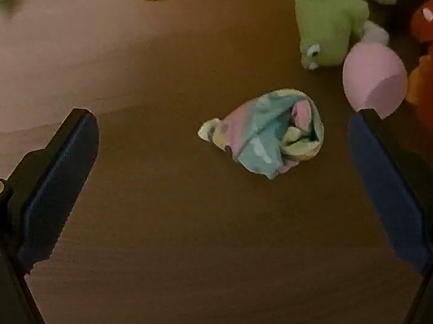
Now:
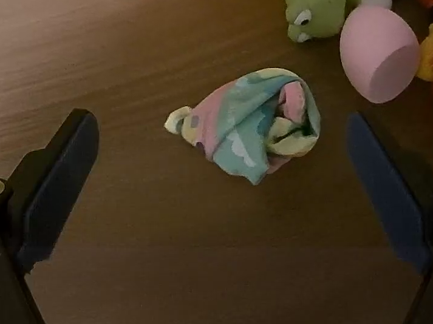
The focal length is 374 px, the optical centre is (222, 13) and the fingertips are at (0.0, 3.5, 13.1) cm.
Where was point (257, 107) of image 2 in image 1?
[275, 118]
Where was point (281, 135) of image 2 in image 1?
[293, 140]
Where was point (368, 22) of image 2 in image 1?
[366, 55]
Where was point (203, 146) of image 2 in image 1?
[230, 149]
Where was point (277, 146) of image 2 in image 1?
[290, 148]
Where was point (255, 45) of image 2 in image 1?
[273, 71]
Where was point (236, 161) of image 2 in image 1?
[257, 160]
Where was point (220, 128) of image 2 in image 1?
[245, 134]
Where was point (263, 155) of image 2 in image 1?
[278, 155]
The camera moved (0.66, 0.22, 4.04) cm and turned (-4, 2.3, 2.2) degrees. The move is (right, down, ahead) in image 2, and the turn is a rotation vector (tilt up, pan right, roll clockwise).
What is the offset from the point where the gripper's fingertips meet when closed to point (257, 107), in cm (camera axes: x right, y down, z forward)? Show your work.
Match in image 1: (275, 118)
Lens distortion: too large to triangulate
Estimated depth ≈ 12.8 cm
Right of the camera = (x - centre x) × depth / focal length = (257 - 222) × 12.8 / 374 = 1.2 cm
Down from the camera = (y - centre y) × depth / focal length = (107 - 13) × 12.8 / 374 = 3.2 cm
From the fingertips = (right, down, depth) - fingertips = (1.2, 3.2, 12.8) - (0.0, 3.5, 13.1) = (1.2, -0.3, -0.3) cm
Is that point where the fingertips would close? yes
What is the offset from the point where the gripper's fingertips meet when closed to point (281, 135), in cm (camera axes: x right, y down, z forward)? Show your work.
Match in image 1: (293, 140)
Lens distortion: too large to triangulate
Estimated depth ≈ 12.7 cm
Right of the camera ≈ 2.1 cm
Down from the camera ≈ 4.3 cm
From the fingertips = (right, down, depth) - fingertips = (2.1, 4.3, 12.7) - (0.0, 3.5, 13.1) = (2.1, 0.8, -0.4) cm
Is that point where the fingertips would close? maybe
